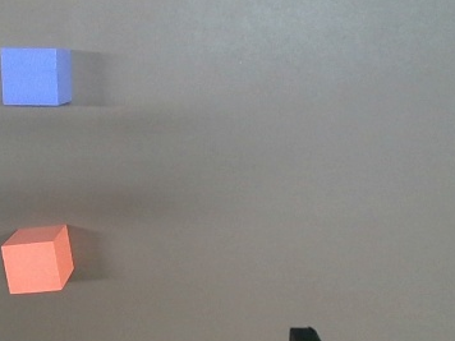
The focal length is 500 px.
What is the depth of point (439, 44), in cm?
55.4
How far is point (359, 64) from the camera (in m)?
0.563
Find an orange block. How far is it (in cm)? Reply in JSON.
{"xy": [38, 265], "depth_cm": 56.5}
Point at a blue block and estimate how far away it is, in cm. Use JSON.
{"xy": [36, 73], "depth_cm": 51.6}
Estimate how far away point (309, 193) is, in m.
0.598
